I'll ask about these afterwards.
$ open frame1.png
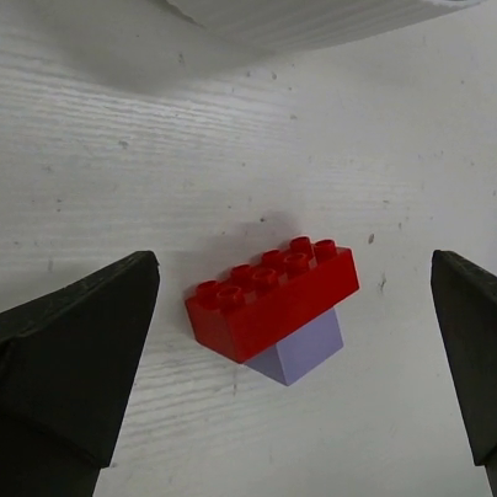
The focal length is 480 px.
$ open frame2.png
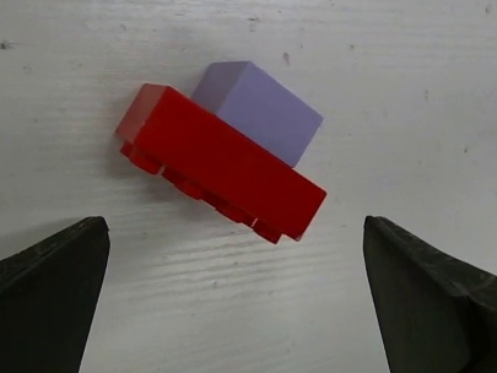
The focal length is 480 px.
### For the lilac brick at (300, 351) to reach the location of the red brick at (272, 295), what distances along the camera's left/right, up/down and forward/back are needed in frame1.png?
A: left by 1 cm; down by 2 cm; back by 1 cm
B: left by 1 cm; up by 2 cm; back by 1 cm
B

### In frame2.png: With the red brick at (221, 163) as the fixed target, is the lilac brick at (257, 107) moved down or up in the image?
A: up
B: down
B

